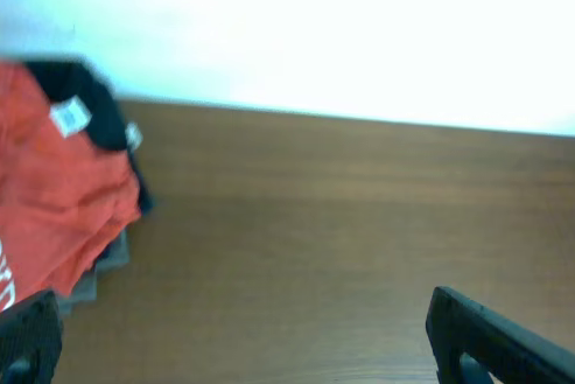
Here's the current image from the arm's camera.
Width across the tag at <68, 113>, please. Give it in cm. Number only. 4.1
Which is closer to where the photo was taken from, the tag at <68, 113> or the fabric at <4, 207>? fabric
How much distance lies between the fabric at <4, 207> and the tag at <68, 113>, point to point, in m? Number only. 0.131
